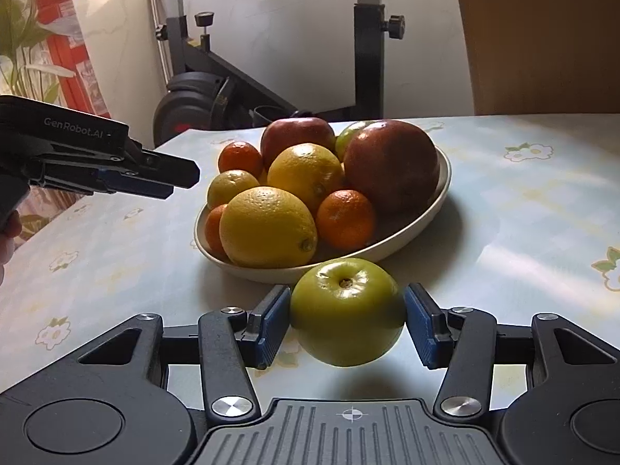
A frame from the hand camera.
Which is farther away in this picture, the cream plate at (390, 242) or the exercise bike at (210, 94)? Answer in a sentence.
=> The exercise bike is the more distant one.
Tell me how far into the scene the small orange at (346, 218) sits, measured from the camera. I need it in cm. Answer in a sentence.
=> The depth is 23.9cm.
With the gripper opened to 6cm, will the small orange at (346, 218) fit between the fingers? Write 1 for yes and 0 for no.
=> 1
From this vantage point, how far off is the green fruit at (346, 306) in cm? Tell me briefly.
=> 12.4cm from the camera.
